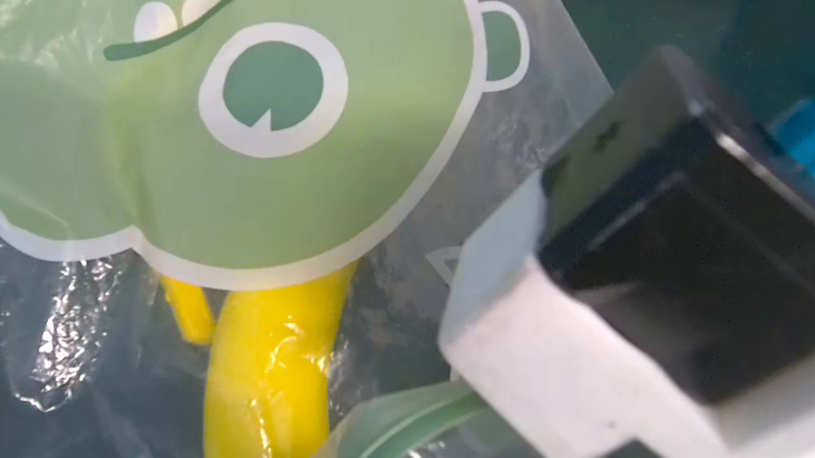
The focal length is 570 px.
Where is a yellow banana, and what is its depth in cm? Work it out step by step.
Position in the image: (264, 378)
Edge pixels: (207, 379), (328, 400)
Size in the image = √((328 - 207)² + (400 - 379)²) = 123 px
Actual size ≈ 3.0 cm
Depth = focal length × actual size / size in the image = 570 × 3.0 / 123 = 13.9 cm
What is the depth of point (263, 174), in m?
0.15
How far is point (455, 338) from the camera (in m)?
0.07
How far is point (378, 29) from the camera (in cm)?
16.8
